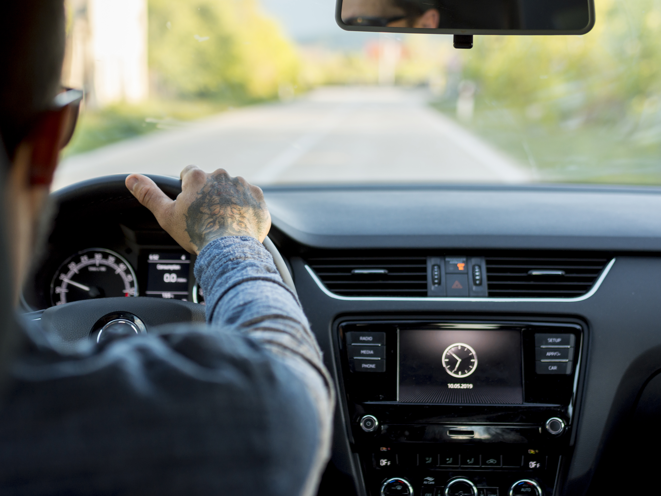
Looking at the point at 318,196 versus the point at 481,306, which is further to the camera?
the point at 318,196

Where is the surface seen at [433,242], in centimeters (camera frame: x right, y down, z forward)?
(40, -2, 269)

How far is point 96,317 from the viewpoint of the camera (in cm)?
220

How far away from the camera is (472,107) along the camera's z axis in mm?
7371

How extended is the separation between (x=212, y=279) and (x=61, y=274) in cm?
144

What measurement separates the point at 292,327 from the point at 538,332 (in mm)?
1730

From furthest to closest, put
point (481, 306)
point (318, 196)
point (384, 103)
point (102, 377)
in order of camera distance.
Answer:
1. point (384, 103)
2. point (318, 196)
3. point (481, 306)
4. point (102, 377)

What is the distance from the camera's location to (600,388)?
8.71 feet

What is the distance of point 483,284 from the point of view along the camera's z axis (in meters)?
2.67

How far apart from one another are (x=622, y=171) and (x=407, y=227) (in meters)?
3.42

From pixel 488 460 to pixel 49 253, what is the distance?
6.04 ft

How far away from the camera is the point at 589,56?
7857mm

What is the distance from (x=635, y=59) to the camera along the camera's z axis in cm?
796

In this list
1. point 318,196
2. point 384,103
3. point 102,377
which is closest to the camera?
point 102,377

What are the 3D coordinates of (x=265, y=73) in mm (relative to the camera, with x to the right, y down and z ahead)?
(-488, -1310, 5153)

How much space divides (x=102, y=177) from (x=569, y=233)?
1.77m

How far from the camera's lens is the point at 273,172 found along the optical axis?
5.38 meters

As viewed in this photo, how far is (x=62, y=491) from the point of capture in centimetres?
81

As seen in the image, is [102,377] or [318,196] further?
[318,196]

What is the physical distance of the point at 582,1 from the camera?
7.21 feet

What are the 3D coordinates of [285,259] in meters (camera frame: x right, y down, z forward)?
(-0.18, 0.05, 2.70)

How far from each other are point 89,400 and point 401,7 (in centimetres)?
170

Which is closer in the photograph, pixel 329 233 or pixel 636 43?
pixel 329 233
